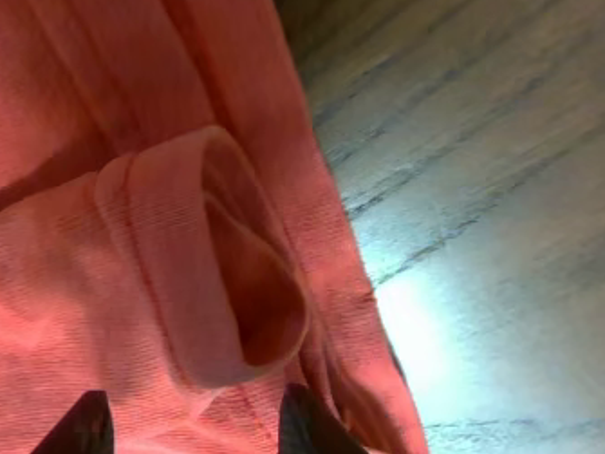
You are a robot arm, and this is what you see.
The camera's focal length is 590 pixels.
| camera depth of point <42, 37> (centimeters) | 8.7 |
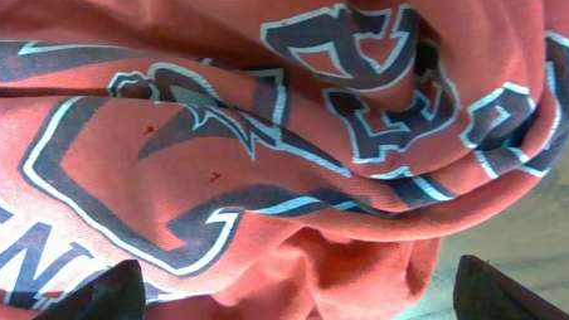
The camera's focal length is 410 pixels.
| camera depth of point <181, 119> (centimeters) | 11.3 |
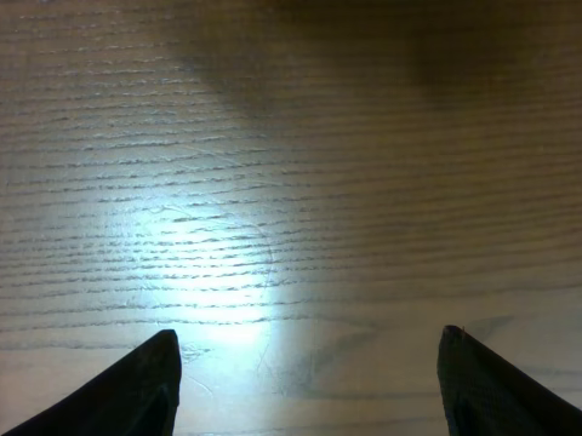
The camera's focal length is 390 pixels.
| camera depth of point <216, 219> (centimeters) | 17.0 |
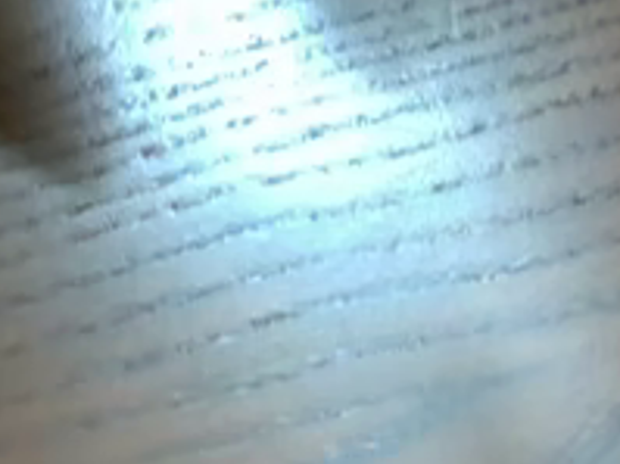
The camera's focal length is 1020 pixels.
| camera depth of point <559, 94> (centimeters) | 11.3 |
